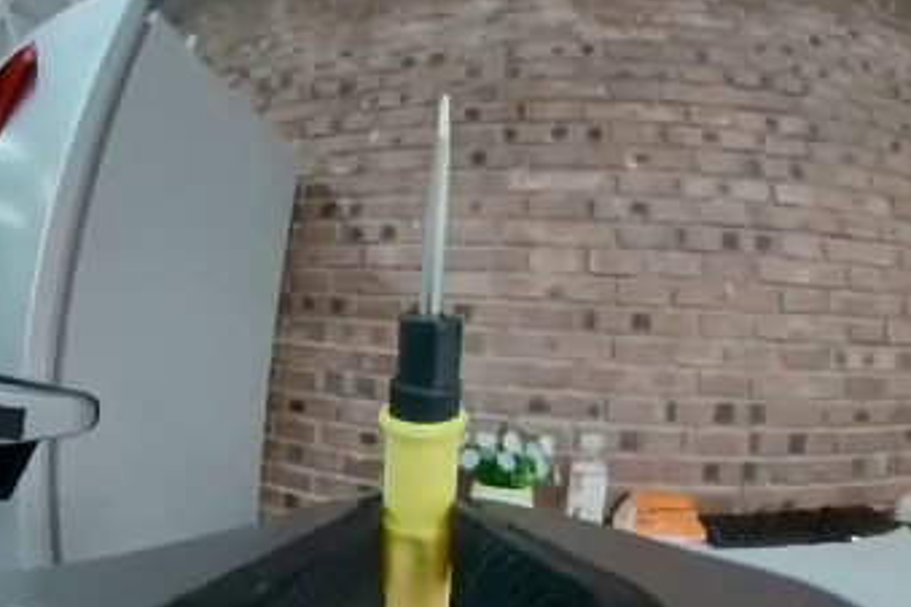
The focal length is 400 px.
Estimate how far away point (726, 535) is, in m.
0.572
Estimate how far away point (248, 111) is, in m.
0.732
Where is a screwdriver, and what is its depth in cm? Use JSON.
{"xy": [425, 423], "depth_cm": 10.3}
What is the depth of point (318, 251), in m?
0.967
